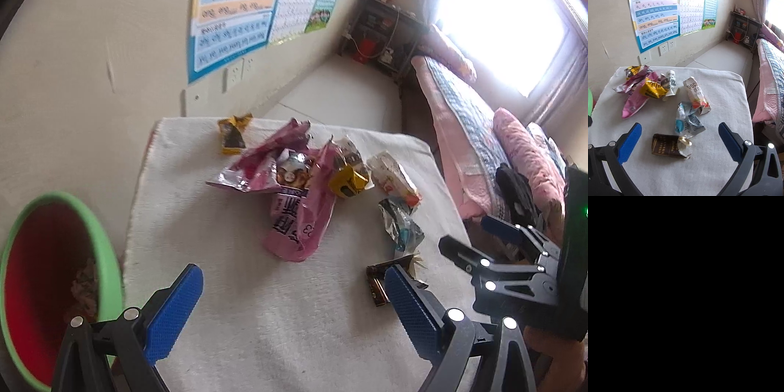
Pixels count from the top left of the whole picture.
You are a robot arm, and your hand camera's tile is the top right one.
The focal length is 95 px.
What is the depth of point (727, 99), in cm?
26.6
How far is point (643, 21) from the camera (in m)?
0.40
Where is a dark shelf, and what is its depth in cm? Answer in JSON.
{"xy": [742, 28], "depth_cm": 128.7}
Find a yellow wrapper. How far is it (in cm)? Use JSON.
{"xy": [651, 91], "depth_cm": 21.2}
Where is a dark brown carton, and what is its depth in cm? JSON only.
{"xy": [665, 145], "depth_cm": 18.2}
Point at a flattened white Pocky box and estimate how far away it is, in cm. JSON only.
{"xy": [696, 95], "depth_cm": 22.1}
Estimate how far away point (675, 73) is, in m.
0.33
